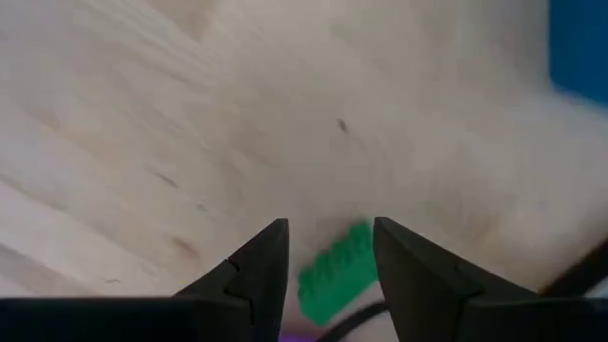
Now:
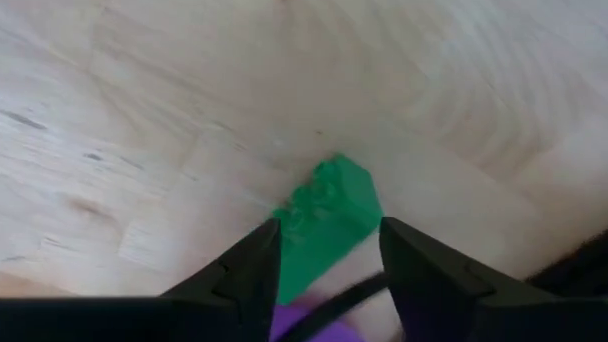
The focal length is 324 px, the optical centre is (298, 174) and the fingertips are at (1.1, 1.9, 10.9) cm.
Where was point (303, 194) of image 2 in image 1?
[339, 246]
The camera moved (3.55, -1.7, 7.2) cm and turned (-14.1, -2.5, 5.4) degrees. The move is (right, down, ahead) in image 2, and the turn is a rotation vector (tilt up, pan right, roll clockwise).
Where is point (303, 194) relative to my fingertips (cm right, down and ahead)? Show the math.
In image 1: (339, 246)
Lens distortion: small
With the camera's turn undone = (339, 246) rotated by (14.1, 2.5, -5.4) degrees = (355, 161)
Shift in x = 355 - 303 = 52 px
Pixels from centre = 355 - 298 = 57 px
Depth = (focal length × move right - pixels from centre × move ahead) / shift = (324 × 3.55 - 57 × 7.2) / 52 = (1150.2 - 410.4) / 52 = 739.8 / 52 = 14.2 cm
Right of the camera = (x - centre x) × depth / focal length = (303 - 298) × 14.2 / 324 = 0.2 cm
Down from the camera = (y - centre y) × depth / focal length = (194 - 174) × 14.2 / 324 = 0.9 cm
Offset = (right, down, depth) - fingertips = (0.2, 0.9, 14.2) - (1.1, 1.9, 10.9) = (-0.9, -1.0, 3.3) cm
If I closed now, would that point be between the fingertips? no
